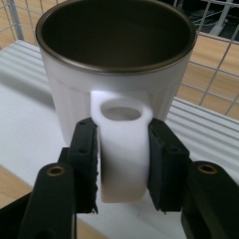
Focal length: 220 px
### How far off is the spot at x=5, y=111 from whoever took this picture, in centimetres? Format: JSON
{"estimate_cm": 20.6}

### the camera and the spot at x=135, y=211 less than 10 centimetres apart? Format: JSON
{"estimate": false}

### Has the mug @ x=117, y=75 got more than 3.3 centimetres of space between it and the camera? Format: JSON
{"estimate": true}

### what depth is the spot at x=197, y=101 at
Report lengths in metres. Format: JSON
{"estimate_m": 0.253}

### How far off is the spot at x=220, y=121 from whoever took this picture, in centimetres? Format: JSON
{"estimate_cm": 21.6}

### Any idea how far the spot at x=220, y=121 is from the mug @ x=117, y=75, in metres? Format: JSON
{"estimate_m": 0.170}

